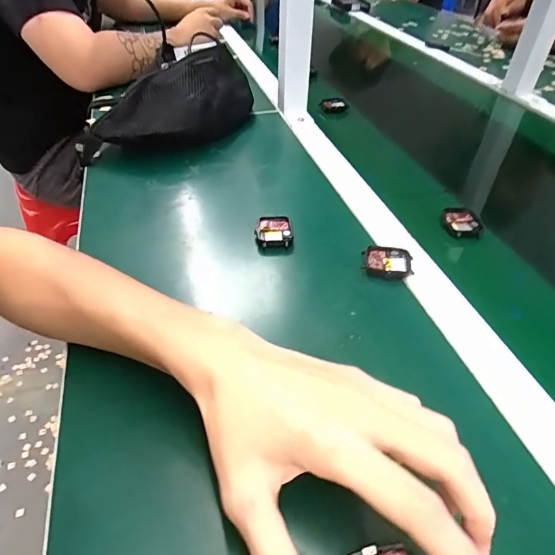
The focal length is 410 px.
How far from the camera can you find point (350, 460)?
18.6 cm

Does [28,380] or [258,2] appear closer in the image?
[28,380]

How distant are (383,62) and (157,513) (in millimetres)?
2025

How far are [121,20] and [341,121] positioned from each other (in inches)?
32.50

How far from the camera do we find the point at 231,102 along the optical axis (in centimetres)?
60.8

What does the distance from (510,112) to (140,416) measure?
0.831 m

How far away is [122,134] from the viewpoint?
0.536m

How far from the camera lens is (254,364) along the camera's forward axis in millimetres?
247

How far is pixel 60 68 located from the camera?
85.1 centimetres

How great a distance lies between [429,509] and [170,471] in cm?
16.1

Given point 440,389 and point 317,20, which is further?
point 317,20

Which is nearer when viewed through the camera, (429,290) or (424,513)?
(424,513)

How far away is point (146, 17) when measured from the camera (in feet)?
3.584

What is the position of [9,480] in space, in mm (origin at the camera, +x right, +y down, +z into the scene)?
(-626, 474, 971)

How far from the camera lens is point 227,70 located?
25.01 inches

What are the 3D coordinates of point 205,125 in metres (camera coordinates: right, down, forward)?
(-0.099, -0.210, 0.573)

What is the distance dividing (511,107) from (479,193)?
18.9cm

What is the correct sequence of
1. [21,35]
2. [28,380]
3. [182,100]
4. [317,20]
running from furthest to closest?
[317,20] > [28,380] > [21,35] > [182,100]

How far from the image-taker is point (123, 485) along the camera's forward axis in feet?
0.868

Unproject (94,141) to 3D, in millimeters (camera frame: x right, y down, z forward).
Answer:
(-240, -179, 546)

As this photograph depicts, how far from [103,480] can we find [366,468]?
0.179m

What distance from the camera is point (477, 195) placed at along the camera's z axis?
0.915 metres

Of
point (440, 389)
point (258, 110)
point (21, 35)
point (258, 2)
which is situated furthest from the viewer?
point (258, 2)
